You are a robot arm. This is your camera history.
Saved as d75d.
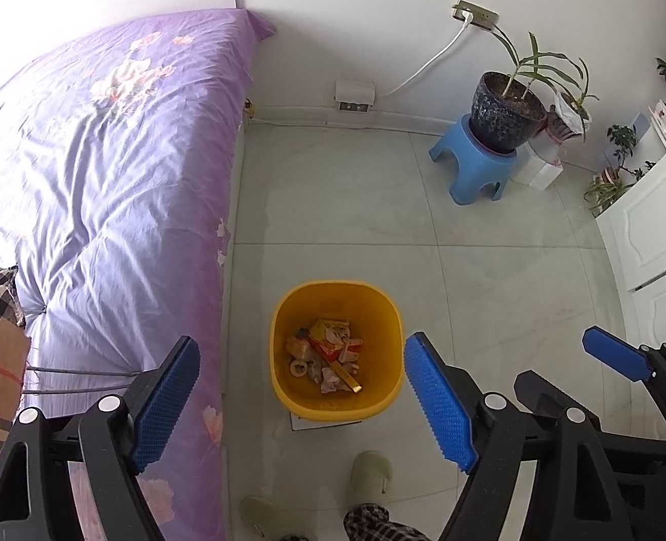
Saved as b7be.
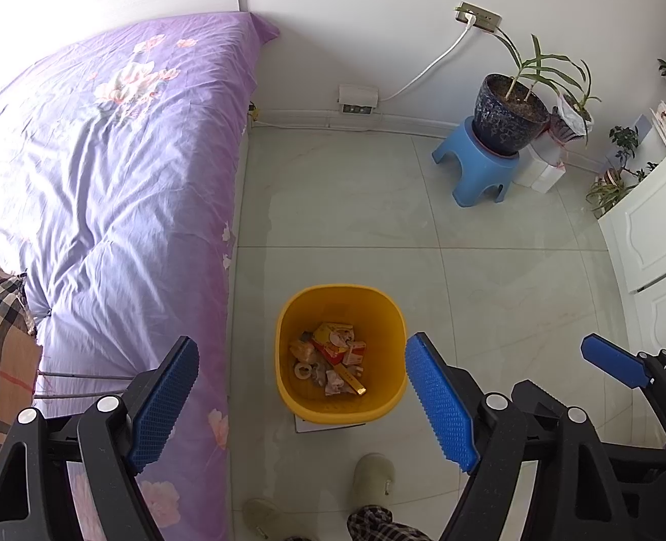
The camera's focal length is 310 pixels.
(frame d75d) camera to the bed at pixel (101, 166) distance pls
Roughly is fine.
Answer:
42cm.
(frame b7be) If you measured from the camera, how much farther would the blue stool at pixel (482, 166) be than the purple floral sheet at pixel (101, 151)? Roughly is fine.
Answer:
47cm.
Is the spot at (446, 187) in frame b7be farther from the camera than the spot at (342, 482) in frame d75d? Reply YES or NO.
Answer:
YES.
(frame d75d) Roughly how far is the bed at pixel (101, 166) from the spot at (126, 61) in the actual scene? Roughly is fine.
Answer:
38cm.
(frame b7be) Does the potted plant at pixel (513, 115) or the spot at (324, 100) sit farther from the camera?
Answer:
The spot at (324, 100).
